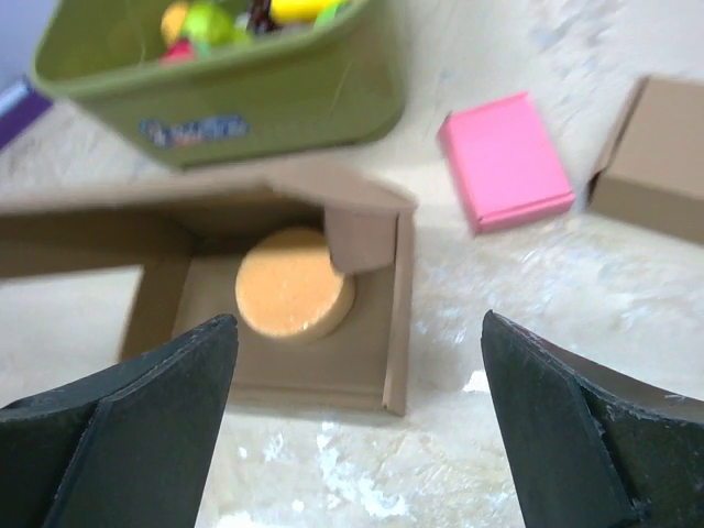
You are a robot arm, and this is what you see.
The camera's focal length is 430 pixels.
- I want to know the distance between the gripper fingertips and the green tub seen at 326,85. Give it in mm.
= 302
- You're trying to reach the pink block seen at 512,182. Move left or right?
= right
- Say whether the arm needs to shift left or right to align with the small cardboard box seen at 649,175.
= right
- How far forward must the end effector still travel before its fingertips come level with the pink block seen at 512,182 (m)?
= 0.23
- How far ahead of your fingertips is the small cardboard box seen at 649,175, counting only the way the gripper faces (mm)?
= 176
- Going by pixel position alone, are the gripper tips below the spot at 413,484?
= no
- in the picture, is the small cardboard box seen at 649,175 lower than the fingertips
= no
